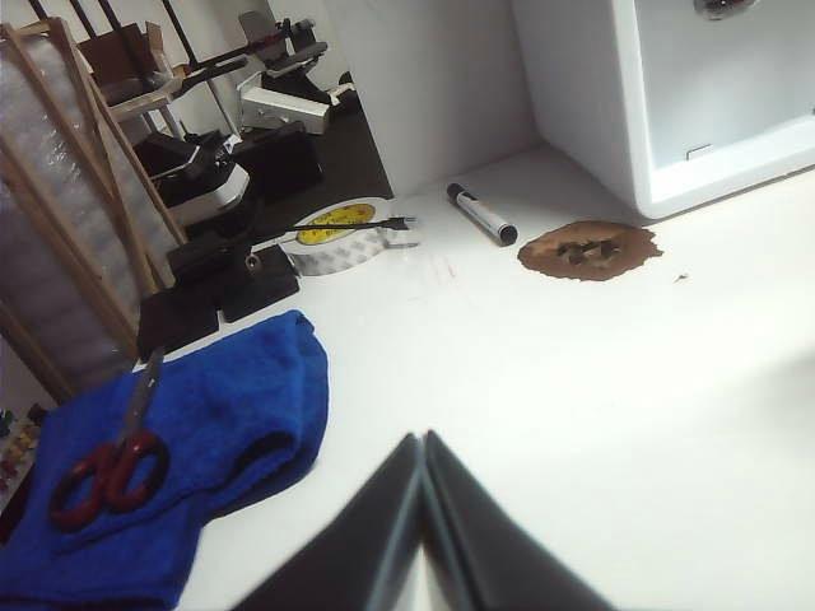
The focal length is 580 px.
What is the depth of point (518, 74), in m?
0.616
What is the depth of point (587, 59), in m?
0.436
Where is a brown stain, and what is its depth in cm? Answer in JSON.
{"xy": [599, 251], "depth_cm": 42.8}
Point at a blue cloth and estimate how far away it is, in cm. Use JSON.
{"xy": [238, 407], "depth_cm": 35.5}
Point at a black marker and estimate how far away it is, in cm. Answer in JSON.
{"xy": [504, 232], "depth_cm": 48.1}
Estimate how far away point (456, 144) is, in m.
0.650
